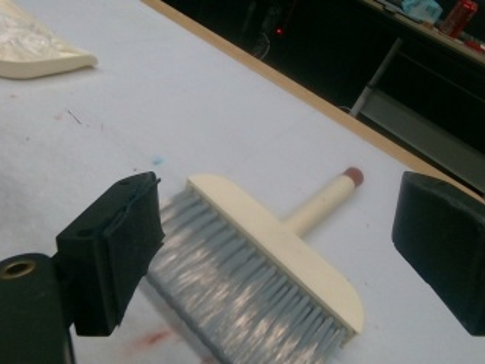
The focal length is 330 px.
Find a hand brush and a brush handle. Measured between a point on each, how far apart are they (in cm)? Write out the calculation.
Hand brush: at (269, 305), depth ≈ 20.5 cm
Brush handle: at (332, 194), depth ≈ 30.1 cm
Gap in the image plane ≈ 9.1 cm
Depth gap = 30.1 - 20.5 = 9.6 cm
Total distance = √(gap in the image plane² + depth gap²) = √(9.1² + 9.6²) = 13.2 cm
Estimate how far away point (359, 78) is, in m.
1.649
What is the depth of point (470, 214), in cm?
7.4
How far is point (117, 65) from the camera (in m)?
0.379
